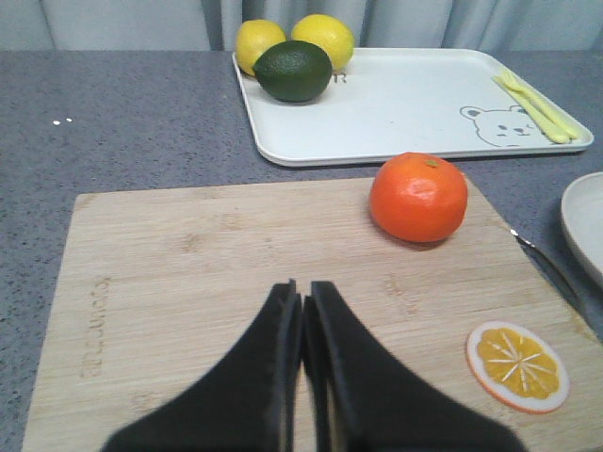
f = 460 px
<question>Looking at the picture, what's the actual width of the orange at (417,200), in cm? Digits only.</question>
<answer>7</answer>
